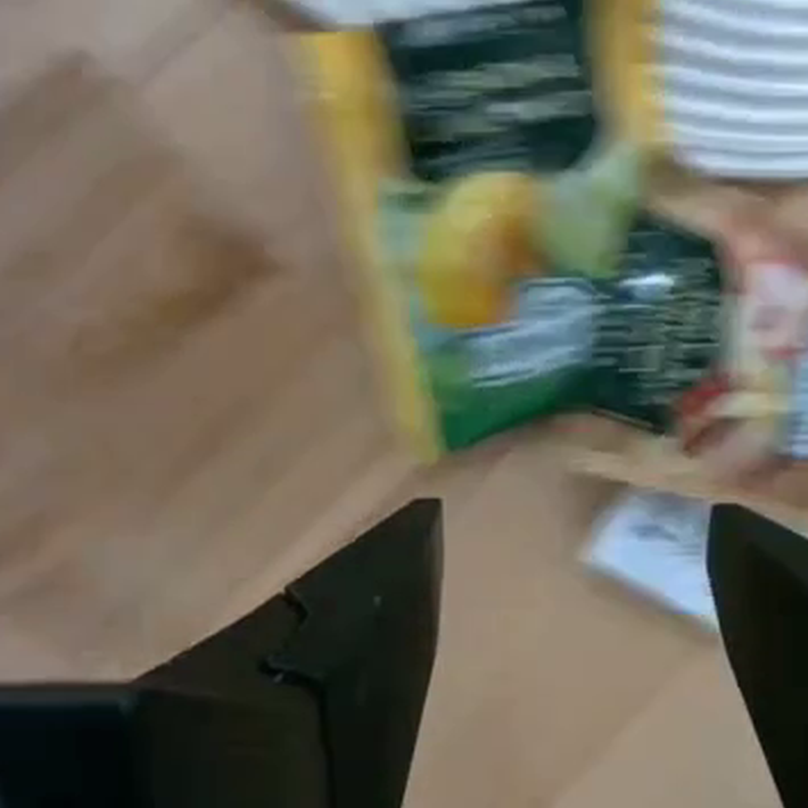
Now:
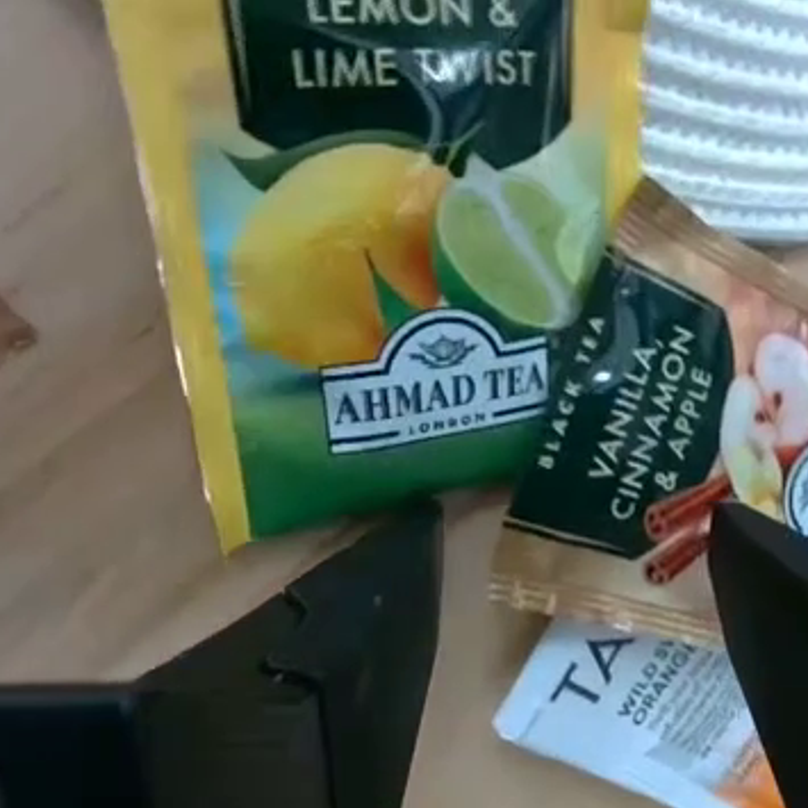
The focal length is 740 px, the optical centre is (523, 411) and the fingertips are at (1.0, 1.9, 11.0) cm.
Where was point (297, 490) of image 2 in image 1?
[474, 415]
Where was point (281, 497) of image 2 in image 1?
[464, 421]
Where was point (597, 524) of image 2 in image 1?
[650, 409]
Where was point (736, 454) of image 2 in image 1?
[747, 355]
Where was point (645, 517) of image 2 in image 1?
[682, 403]
